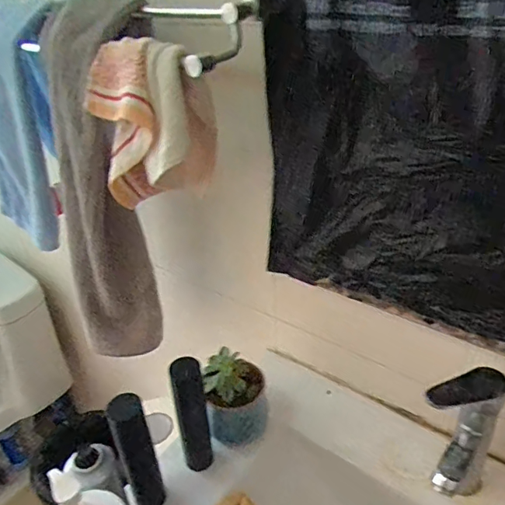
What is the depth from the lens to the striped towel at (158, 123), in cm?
57.7
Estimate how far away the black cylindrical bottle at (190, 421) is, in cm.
63.2
